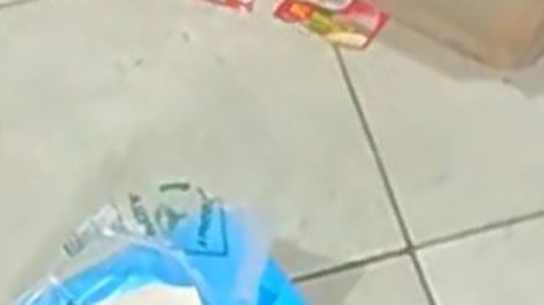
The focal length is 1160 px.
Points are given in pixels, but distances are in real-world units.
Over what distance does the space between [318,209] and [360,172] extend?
45mm

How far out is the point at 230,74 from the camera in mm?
922

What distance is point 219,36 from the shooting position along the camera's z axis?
941mm

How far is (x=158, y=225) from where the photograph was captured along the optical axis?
649 millimetres

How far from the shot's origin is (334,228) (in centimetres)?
85.1

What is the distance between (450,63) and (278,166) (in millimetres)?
170

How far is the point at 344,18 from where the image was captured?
944mm

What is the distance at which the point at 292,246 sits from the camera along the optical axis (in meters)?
0.833

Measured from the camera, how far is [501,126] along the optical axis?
0.897 metres

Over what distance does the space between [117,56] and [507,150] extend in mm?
314

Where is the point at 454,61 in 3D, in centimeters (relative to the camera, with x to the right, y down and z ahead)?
(14.9, -7.4, 93.4)

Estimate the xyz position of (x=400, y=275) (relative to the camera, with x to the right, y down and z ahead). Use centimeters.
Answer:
(9.2, 8.8, 82.8)

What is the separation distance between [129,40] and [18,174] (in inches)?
5.59

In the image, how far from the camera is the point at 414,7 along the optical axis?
94.3cm

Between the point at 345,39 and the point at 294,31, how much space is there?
43mm

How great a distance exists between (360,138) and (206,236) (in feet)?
0.899

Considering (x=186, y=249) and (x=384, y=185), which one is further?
(x=384, y=185)

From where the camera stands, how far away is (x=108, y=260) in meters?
0.653

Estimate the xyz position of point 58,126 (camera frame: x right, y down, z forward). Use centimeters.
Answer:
(-16.2, -2.0, 88.8)
